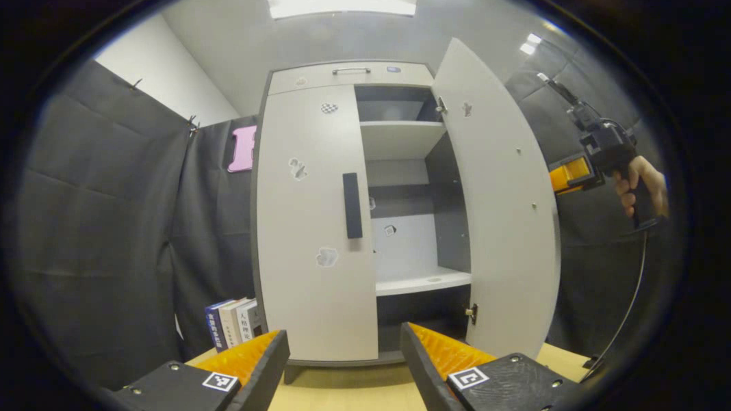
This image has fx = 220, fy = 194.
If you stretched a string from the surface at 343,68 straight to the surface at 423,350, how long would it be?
Close to 79.8 cm.
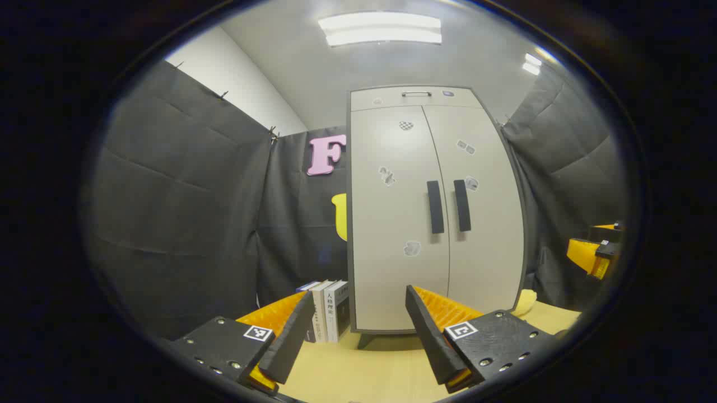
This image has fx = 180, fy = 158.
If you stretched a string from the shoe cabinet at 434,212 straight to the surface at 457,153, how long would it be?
Close to 23.5 cm.
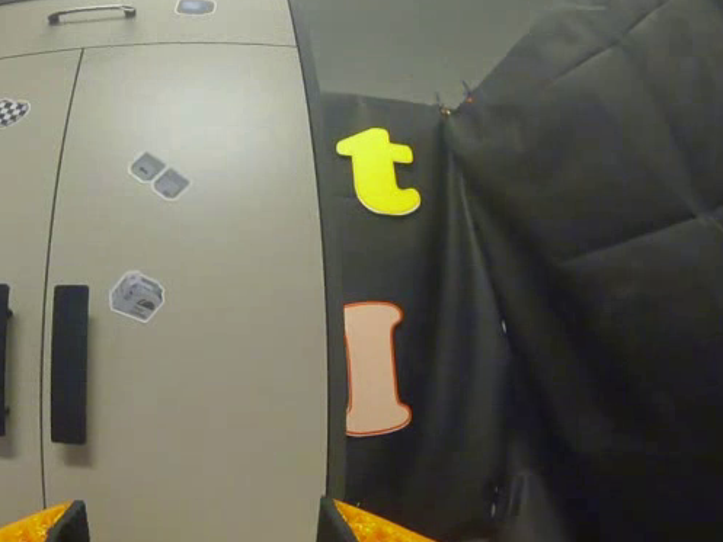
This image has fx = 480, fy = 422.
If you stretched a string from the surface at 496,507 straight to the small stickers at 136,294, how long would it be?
Close to 88.4 cm.
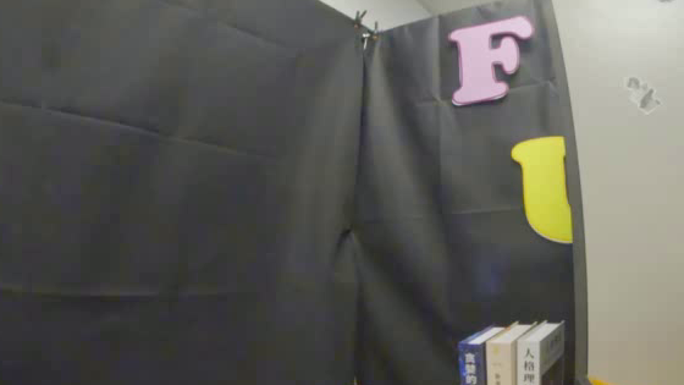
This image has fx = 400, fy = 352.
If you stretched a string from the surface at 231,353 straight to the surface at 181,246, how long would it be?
Close to 32.9 cm.
